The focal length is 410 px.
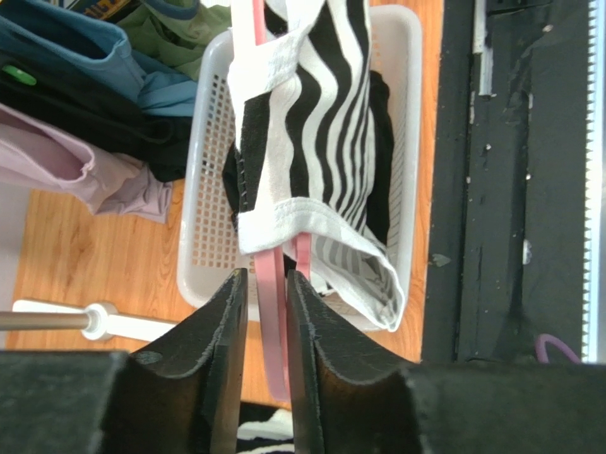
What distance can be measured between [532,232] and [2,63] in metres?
0.515

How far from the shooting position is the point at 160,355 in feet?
0.241

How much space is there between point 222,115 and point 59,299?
43.6cm

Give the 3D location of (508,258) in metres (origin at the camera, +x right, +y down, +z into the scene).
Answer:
(0.227, 0.035, 0.473)

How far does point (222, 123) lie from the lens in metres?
0.533

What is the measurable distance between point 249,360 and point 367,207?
10.18 inches

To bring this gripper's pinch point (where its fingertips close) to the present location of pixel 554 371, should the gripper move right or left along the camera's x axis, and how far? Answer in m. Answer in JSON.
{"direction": "right", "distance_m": 0.034}

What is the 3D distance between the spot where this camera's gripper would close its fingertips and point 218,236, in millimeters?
393

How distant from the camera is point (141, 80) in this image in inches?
18.46

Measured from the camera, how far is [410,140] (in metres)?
0.423

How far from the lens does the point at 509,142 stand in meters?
0.491

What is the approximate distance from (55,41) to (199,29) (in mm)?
195

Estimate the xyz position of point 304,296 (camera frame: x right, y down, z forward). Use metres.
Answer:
(0.000, 0.020, 0.119)

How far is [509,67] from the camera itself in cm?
50.3

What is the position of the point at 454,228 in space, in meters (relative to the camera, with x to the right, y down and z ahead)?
(0.180, 0.002, 0.508)

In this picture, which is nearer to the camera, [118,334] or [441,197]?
[441,197]

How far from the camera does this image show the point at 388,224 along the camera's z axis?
1.595 ft

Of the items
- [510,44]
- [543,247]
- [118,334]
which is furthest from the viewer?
[118,334]

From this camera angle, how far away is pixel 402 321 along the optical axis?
50.1 centimetres

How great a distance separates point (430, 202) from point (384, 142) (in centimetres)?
9.5

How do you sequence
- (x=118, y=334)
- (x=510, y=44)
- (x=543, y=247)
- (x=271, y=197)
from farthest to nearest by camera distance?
(x=118, y=334)
(x=510, y=44)
(x=543, y=247)
(x=271, y=197)

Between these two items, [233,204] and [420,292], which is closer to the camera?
[420,292]

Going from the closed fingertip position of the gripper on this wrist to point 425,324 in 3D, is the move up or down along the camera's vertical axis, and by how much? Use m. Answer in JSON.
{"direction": "down", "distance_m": 0.097}

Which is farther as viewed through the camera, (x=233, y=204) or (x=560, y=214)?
(x=233, y=204)

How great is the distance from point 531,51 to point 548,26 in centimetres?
3.3

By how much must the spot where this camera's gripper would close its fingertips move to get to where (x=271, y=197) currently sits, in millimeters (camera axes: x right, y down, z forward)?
(3, -30, -17)

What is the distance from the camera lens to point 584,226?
1.488 feet
